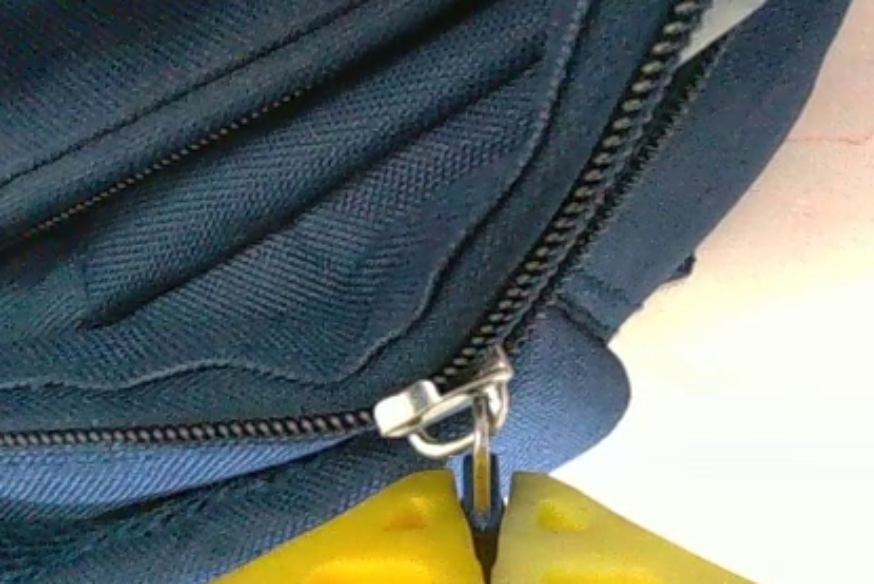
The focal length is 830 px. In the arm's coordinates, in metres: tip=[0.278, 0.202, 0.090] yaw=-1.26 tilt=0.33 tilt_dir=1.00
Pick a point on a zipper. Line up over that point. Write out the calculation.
Zipper: at (662, 89)
Spot straight below the gripper: (531, 418)
Error right in the image ~ 0.017 m
Error up in the image ~ 0.048 m
Image right, in the arm's axes = (cos(yaw), sin(yaw)) = (cos(-1.26), sin(-1.26)) = (0.306, -0.952)
Image up, in the arm's axes = (-sin(yaw), cos(yaw)) = (0.952, 0.306)
Move = error right * image right + error up * image up = 0.017 * (0.306, -0.952) + 0.048 * (0.952, 0.306) = (0.051, -0.001) m
New position = tip + move = (0.278, 0.202) + (0.051, -0.001) = (0.329, 0.201) m
Length of the move = sqrt(0.051**2 + (-0.001)**2) = 0.051 m
Already lined up (within 0.02 m)? 0.051 >= 0.02, so no
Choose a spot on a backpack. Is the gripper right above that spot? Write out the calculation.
Backpack: at (279, 74)
Spot straight below the gripper: (531, 418)
Error right in the image ~ -0.037 m
Error up in the image ~ 0.050 m
Image right, in the arm's axes = (cos(yaw), sin(yaw)) = (cos(-1.26), sin(-1.26)) = (0.306, -0.952)
Image up, in the arm's axes = (-sin(yaw), cos(yaw)) = (0.952, 0.306)
Move = error right * image right + error up * image up = -0.037 * (0.306, -0.952) + 0.050 * (0.952, 0.306) = (0.036, 0.051) m
New position = tip + move = (0.278, 0.202) + (0.036, 0.051) = (0.314, 0.253) m
Length of the move = sqrt(0.036**2 + 0.051**2) = 0.062 m
Lined up (within 0.02 m)? 0.062 >= 0.02, so no
